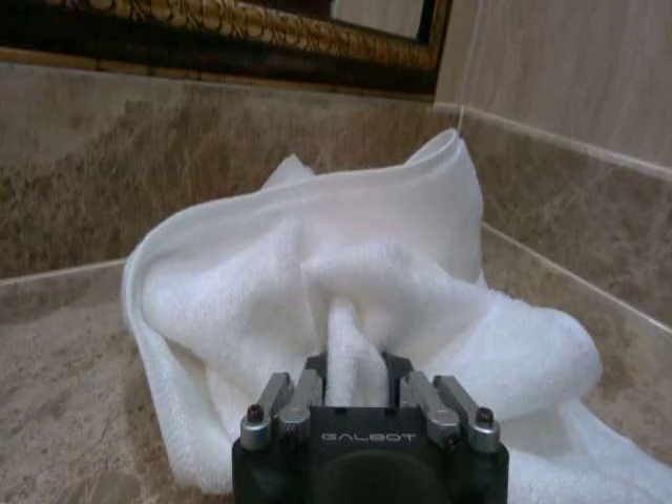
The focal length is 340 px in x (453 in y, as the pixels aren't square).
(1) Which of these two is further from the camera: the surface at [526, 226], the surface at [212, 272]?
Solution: the surface at [526, 226]
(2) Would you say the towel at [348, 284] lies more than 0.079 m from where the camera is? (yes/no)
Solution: yes
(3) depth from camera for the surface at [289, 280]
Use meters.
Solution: 0.182 m
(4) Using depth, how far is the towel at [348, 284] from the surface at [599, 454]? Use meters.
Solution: 0.167 m
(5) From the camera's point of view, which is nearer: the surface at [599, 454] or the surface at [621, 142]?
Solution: the surface at [599, 454]
